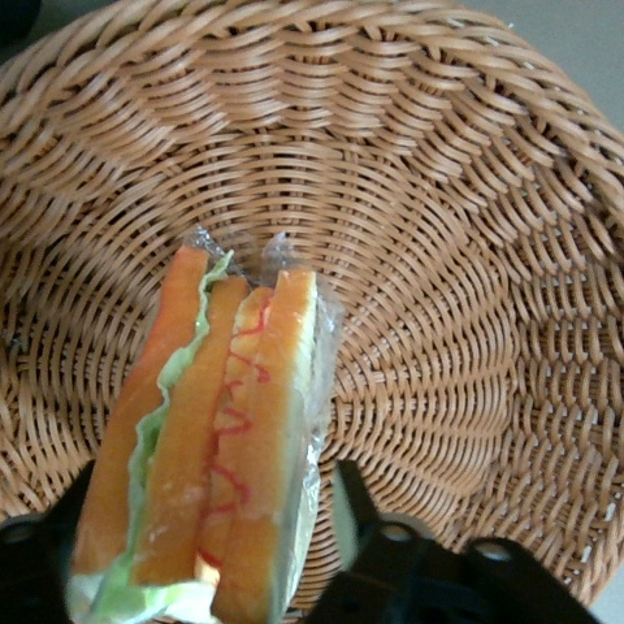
[request] How much approach distance remains between the fingertips and the basket weave seen at x=468, y=260, in inches? Tell me briefly.
[reply] The basket weave seen at x=468, y=260: 2.2 inches.
[request] Give me the side offset to the basket weave seen at x=468, y=260, measured from the fingertips. Answer in inches. Tell me briefly.
[reply] 3.8 inches to the right, more or less.
[request] In this wrist-cam shot, should you move up or down to point straight at the basket weave seen at x=468, y=260? Answer in a sentence.
[reply] Shift up, then it points at the basket weave seen at x=468, y=260.
